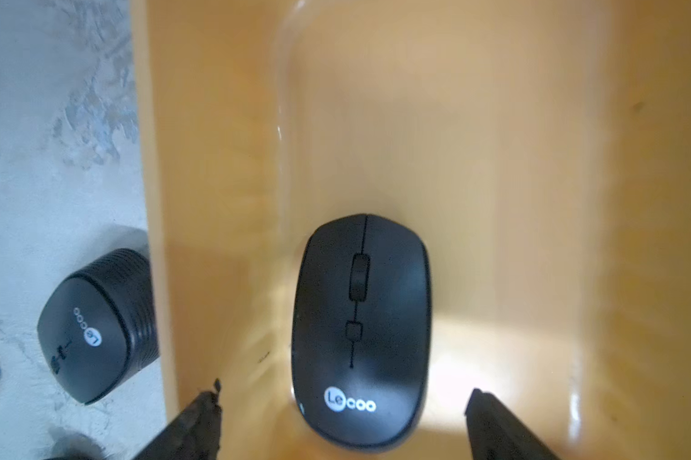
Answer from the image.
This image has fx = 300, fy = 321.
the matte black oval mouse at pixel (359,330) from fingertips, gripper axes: Right 3mm, up 4mm and forward 28mm.
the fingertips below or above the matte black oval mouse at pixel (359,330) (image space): Below.
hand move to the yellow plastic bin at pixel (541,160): Right 75mm, up 59mm and forward 57mm.
